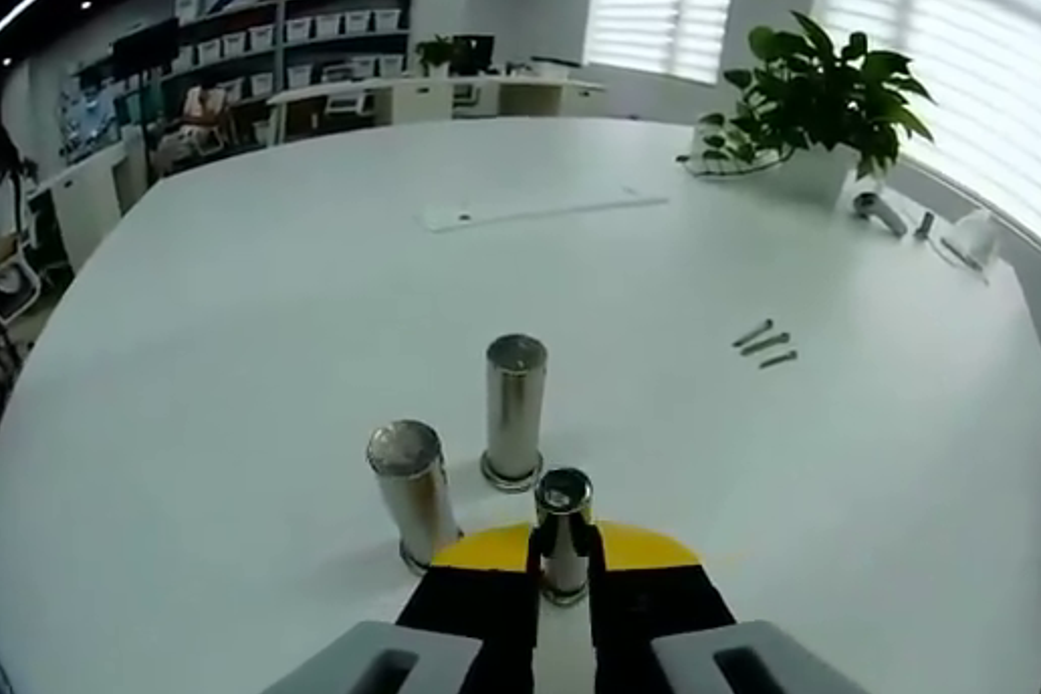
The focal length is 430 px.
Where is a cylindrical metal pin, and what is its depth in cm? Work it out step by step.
Position in the image: (517, 356)
Opposite edges: (487, 412), (539, 414)
Size in the image = √((539 − 487)² + (414 − 412)²) = 52 px
Real size ≈ 1.8 cm
Distance = focal length × real size ÷ size in the image = 430 × 1.8 ÷ 52 = 14.9 cm
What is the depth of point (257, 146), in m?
3.279
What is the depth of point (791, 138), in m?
0.578
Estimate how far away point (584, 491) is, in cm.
10.0
